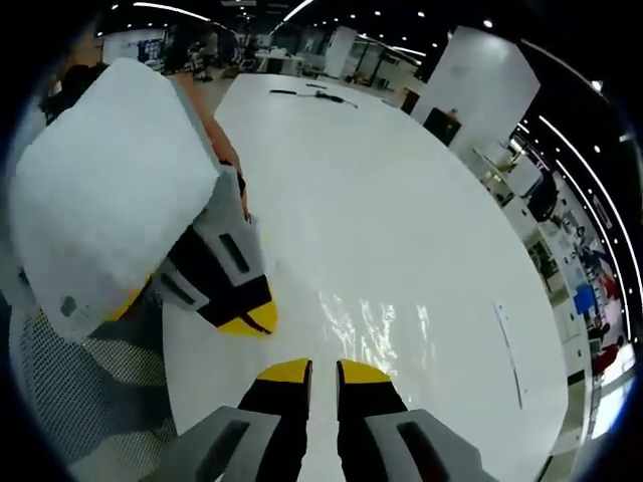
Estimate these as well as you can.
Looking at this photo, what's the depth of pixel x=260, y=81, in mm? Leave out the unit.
824
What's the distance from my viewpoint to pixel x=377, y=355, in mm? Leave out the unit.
236
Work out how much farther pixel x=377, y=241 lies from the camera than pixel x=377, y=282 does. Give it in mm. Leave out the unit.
47
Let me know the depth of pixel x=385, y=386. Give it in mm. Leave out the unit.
76
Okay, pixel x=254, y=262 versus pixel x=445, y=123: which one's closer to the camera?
pixel x=254, y=262
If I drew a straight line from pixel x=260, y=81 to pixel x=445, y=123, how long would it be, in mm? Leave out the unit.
1782
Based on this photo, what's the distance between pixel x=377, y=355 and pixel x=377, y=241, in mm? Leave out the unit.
187
